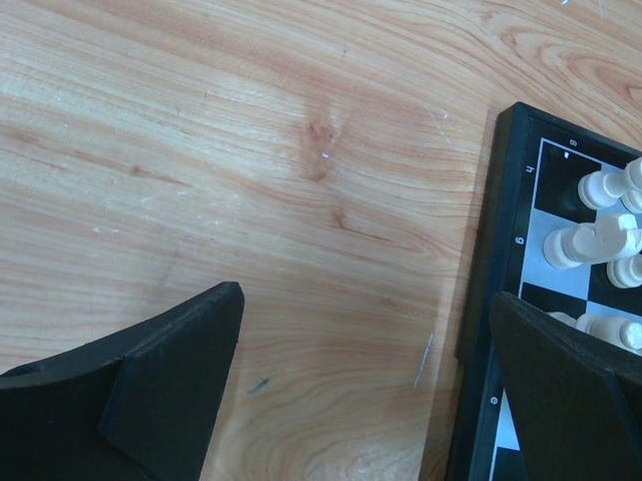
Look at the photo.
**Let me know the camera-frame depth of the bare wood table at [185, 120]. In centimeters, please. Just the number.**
17.0

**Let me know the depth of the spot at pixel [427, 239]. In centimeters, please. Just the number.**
17.9

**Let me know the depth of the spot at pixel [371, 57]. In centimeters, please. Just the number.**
18.8

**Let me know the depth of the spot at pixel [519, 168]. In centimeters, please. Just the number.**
17.3

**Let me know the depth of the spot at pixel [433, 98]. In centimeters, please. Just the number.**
19.0

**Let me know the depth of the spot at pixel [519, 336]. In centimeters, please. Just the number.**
11.5

